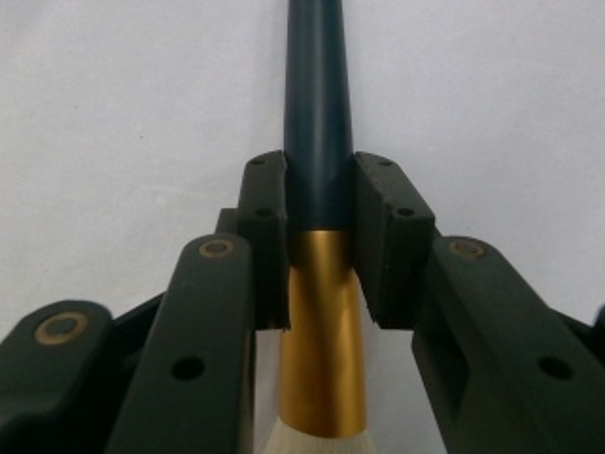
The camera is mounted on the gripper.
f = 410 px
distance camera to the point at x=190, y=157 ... 107 mm
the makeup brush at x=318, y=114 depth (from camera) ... 87 mm
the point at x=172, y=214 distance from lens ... 107 mm
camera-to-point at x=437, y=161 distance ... 111 mm
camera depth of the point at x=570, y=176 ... 114 mm
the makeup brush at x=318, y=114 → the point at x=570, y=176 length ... 76 mm
